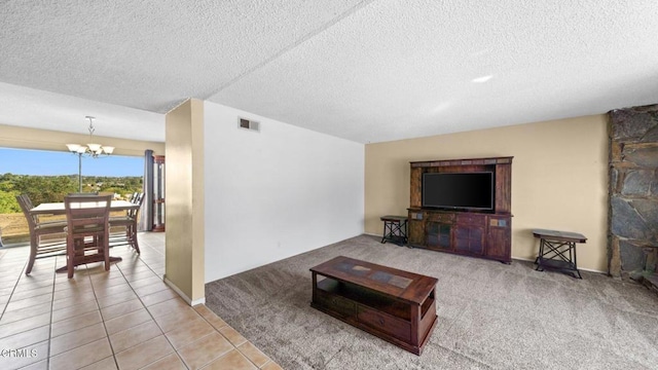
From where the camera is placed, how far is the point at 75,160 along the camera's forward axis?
17.3ft

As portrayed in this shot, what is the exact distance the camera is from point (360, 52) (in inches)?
71.7

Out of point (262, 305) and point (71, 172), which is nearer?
point (262, 305)

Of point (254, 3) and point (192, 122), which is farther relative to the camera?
point (192, 122)

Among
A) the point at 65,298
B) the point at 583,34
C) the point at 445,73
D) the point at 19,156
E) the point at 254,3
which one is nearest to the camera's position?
the point at 254,3

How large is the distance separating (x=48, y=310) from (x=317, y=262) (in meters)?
2.99

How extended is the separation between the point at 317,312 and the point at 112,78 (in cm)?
290

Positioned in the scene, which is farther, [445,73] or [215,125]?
[215,125]

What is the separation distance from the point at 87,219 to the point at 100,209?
208mm

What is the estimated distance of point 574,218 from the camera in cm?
358

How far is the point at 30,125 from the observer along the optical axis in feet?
14.4

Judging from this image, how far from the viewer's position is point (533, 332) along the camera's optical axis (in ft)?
6.61

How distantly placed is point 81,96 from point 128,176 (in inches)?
186

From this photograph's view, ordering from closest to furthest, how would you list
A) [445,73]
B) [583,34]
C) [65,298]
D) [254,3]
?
[254,3] → [583,34] → [445,73] → [65,298]

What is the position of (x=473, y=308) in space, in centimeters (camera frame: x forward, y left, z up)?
(239, -149, -127)

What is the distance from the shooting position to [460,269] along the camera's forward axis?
348cm

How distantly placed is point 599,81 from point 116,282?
5974 mm

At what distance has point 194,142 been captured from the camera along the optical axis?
2463 millimetres

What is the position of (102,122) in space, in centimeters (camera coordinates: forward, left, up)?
(419, 409, 112)

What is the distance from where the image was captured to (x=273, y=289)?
2832mm

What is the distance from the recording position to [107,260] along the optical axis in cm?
345

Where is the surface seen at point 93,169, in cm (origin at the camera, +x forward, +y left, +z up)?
(552, 561, 38)

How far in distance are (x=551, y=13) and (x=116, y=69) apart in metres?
3.17
